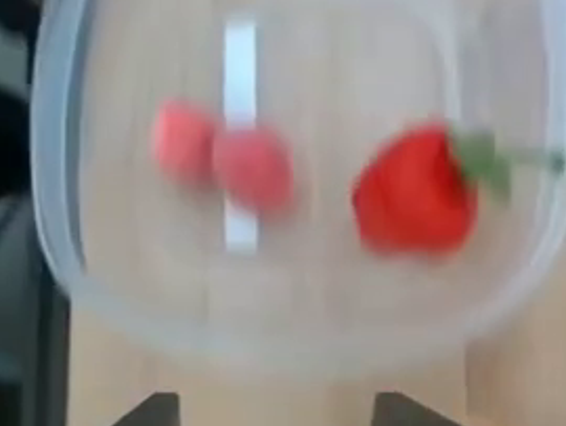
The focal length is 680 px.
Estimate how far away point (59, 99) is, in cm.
24.3
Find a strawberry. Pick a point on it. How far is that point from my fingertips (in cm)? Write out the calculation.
Where the fingertips would meet: at (287, 413), depth ≈ 10.9 cm
Strawberry: at (428, 171), depth ≈ 20.5 cm
Forward = object depth − fingertip depth = 20.5 − 10.9 = 9.6 cm
Right of the fingertips ≈ 5.2 cm
Down from the fingertips ≈ -5.7 cm
Distance = √(forward² + right² + down²) = √(9.6² + 5.2² + (-5.7)²) = 12.3 cm
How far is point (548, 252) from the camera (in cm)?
23.2
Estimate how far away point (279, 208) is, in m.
0.256
